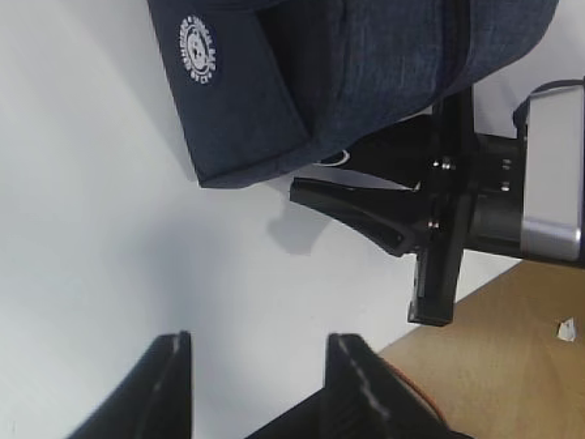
In the wrist camera, up or down from the end effector centerline, how far is the round white logo in centimeters? Tell me briefly. -> It's 3.7 cm up.
Which way to the bag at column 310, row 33 from the tool tip, left or right? Tell me briefly. -> Right, as far as I can tell.
Is the round white logo positioned to the left or right of the gripper in this frame? Tell me briefly. -> Left!
After a 40 cm push forward along its pointing axis, is the end effector still shy of the bag? -> nope
